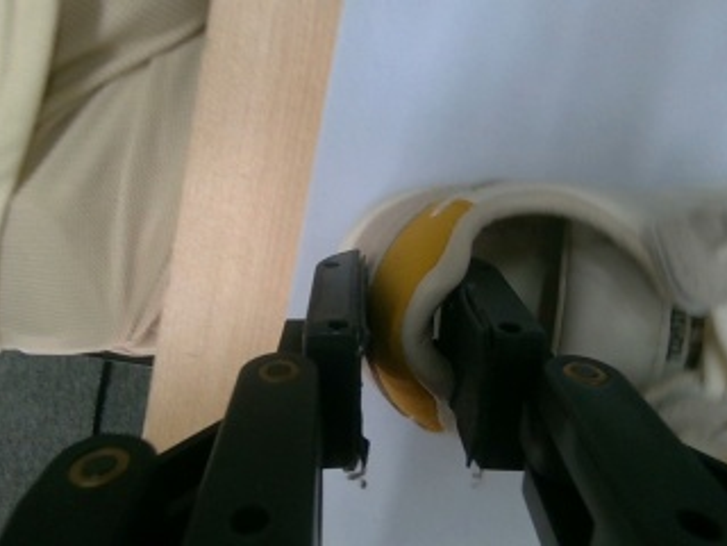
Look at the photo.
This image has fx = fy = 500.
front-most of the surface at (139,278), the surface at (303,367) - the surface at (303,367)
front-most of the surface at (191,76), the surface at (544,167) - the surface at (544,167)
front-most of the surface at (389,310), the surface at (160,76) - the surface at (389,310)
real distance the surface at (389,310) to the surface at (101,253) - 17.7 centimetres
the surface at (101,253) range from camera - 22.3 centimetres
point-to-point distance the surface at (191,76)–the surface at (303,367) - 19.5 centimetres
